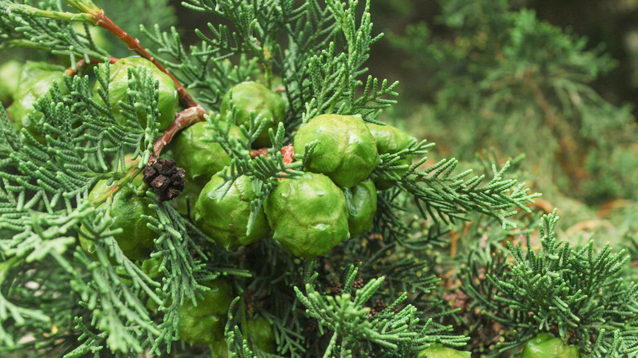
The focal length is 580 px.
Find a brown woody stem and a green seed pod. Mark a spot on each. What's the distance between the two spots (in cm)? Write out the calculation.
Brown woody stem: at (142, 53), depth ~ 22.3 cm
Green seed pod: at (307, 215), depth ~ 18.1 cm
Offset across the image ~ 8.8 cm
Depth offset = 22.3 - 18.1 = 4.2 cm
Total distance = sqrt(offset across the image**2 + depth offset**2) = sqrt(8.8**2 + 4.2**2) = 9.8 cm
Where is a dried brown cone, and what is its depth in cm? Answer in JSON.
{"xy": [164, 178], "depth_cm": 19.4}
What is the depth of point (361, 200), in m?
0.200
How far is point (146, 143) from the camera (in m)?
0.202
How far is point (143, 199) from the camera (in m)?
0.200
